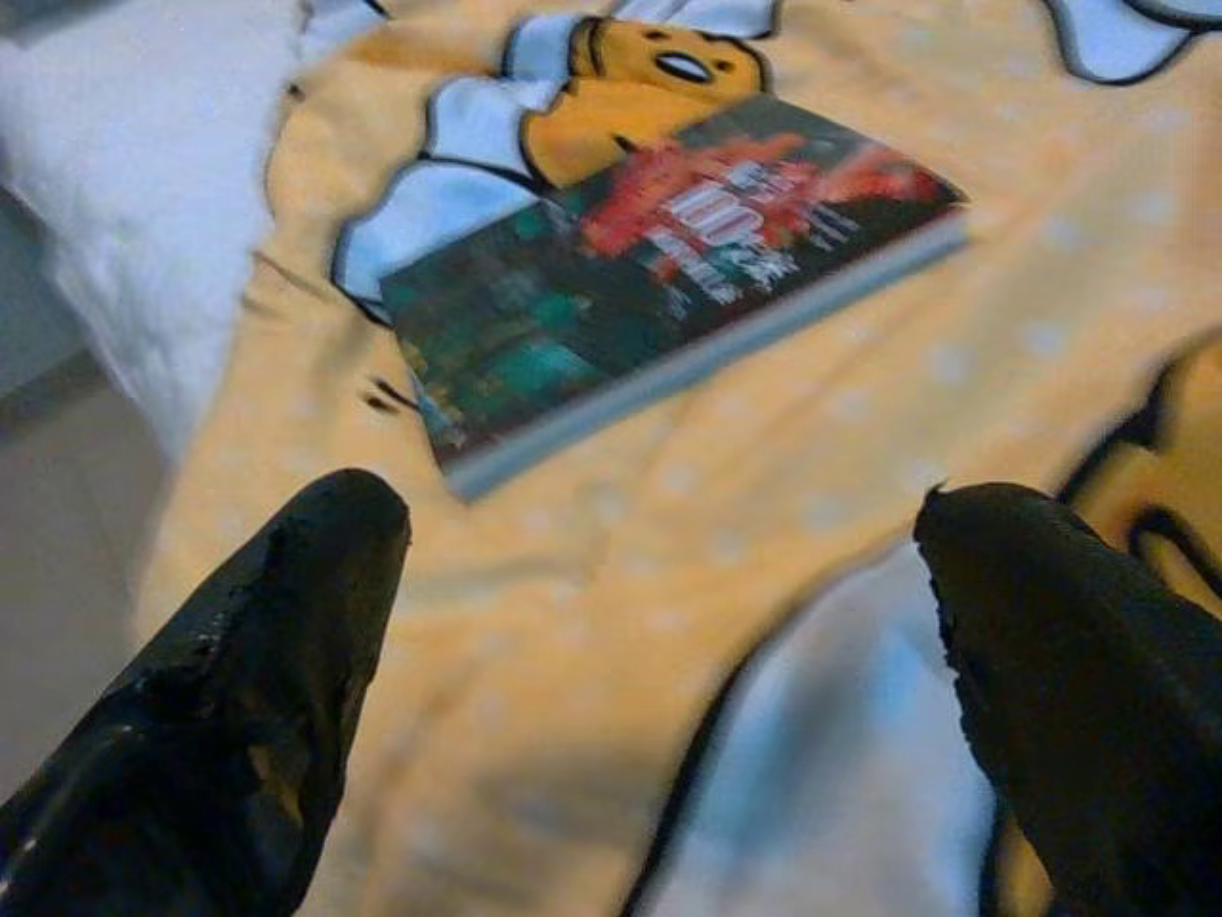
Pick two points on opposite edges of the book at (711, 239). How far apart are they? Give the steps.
Physical size ≈ 19.4 cm
Edges: (417, 394), (889, 147)
Apparent size = sqrt((889 - 417)^2 + (394 - 147)^2) = 533 px
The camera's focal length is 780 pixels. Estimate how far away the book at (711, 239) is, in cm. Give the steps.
Distance = focal length * physical size / apparent size = 780 * 19.4 / 533 = 28.4 cm
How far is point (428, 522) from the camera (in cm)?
23.8
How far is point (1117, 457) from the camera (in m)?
0.153
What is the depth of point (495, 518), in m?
0.232
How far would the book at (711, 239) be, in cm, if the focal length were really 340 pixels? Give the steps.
Distance = focal length * physical size / apparent size = 340 * 19.4 / 533 = 12.4 cm
